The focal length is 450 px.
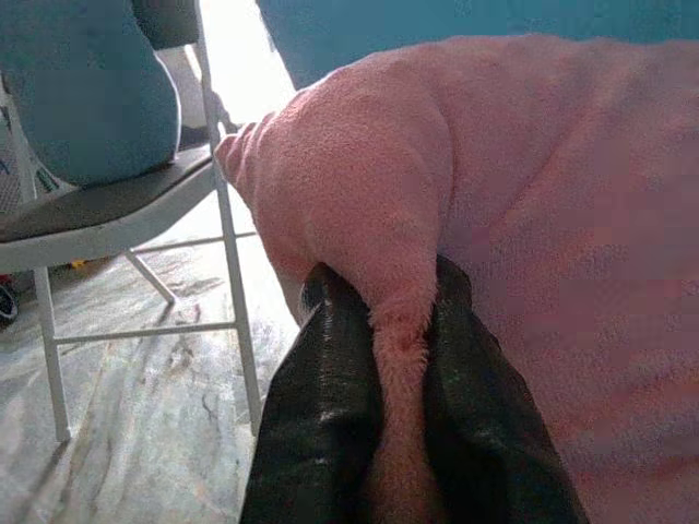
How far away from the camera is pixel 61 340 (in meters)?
0.838

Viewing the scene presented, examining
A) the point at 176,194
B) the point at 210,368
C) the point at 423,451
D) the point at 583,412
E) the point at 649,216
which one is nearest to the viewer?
the point at 423,451

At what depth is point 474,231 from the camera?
0.103m

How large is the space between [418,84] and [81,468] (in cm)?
93.2

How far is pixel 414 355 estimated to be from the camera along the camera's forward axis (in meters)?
0.063

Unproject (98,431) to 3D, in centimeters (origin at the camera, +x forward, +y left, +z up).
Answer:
(84.3, 47.9, -32.1)

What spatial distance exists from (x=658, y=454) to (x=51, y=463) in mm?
1009

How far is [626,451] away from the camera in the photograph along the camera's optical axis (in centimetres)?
8.1

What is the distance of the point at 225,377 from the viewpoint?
34.69 inches

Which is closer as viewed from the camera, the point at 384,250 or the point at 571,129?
the point at 384,250

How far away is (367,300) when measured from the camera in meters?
0.071

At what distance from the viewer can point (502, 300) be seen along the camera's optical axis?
3.88 inches

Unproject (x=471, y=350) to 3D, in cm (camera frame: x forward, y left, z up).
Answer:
(6.1, -1.6, -1.2)

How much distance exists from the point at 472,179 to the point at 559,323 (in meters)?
0.037

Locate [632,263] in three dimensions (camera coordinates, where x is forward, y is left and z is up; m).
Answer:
(0.100, -0.064, 0.000)

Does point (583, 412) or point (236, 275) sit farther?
point (236, 275)

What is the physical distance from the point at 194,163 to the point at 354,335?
2.431 ft

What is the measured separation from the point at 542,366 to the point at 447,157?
0.049 m

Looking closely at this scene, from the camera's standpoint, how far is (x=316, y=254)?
0.084 m

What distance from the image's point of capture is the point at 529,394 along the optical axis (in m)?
0.063

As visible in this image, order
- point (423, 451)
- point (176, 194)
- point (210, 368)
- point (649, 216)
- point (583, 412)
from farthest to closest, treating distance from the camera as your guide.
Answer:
point (210, 368), point (176, 194), point (649, 216), point (583, 412), point (423, 451)

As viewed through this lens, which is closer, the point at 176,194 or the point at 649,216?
the point at 649,216

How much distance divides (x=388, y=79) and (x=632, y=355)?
79mm
